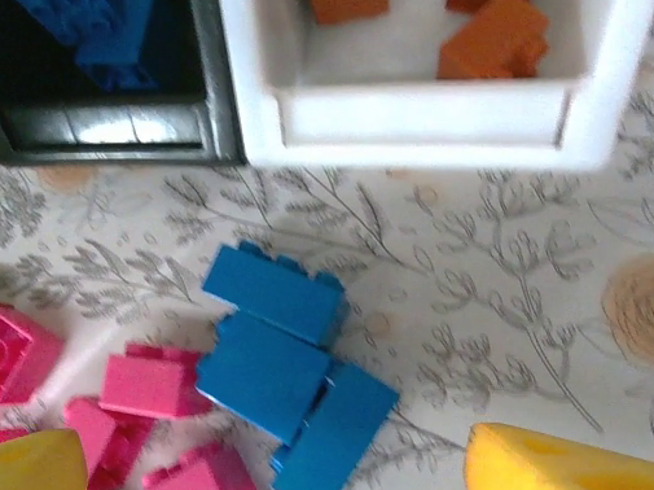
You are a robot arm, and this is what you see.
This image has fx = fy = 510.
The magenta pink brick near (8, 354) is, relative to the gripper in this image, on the left.
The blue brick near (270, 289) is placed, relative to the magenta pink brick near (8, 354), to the right in this shot.
